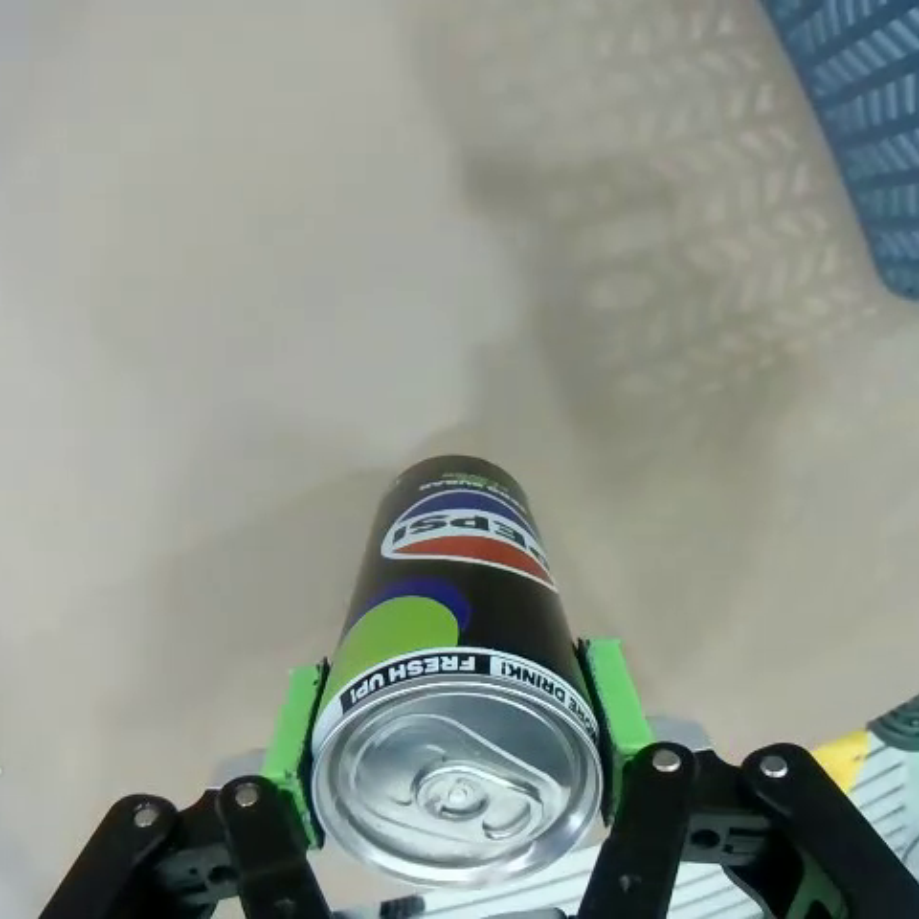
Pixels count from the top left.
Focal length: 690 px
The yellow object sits 0.380 meters from the camera.
